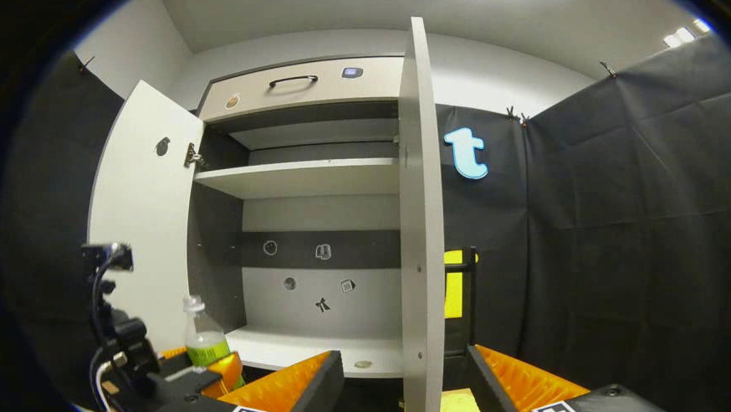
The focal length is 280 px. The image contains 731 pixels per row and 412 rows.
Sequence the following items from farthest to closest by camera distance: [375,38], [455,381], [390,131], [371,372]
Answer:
[375,38] > [455,381] > [390,131] > [371,372]

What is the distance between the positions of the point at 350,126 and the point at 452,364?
3.676ft

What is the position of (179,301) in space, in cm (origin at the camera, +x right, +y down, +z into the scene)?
(-40.2, 21.0, 43.4)

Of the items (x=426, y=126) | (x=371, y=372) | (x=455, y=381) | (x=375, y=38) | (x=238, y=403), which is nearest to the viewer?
(x=238, y=403)

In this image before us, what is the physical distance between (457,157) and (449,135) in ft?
0.446

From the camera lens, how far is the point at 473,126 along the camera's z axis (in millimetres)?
1218

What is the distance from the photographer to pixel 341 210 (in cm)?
78.2

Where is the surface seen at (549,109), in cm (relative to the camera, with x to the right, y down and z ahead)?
(86.2, -56.5, 100.2)

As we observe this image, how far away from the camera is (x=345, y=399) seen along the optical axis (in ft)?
1.762

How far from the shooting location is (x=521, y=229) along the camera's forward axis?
3.522 ft

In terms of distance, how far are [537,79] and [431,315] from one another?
2644 millimetres

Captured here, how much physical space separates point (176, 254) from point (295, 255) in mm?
370

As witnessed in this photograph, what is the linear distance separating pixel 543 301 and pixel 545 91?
1996 millimetres

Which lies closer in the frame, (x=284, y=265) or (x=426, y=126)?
(x=426, y=126)

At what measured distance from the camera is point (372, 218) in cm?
77.2

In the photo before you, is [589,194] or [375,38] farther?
[375,38]

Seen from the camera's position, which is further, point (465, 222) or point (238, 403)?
point (465, 222)

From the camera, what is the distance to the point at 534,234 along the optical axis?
1033mm

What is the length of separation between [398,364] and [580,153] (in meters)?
1.073

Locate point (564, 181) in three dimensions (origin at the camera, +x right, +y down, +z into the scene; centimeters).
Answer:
(81.7, -14.1, 89.1)

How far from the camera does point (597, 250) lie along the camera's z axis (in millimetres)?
682

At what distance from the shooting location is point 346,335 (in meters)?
0.668

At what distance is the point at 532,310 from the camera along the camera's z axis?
93.3 cm
